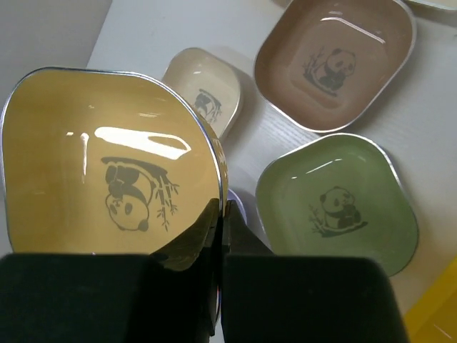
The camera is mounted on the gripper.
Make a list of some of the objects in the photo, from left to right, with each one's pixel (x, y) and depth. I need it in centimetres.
beige panda bowl: [210, 84]; 40.4 cm
brown panda bowl: [323, 63]; 32.0 cm
green panda bowl: [335, 194]; 30.6 cm
yellow plastic container: [433, 319]; 25.4 cm

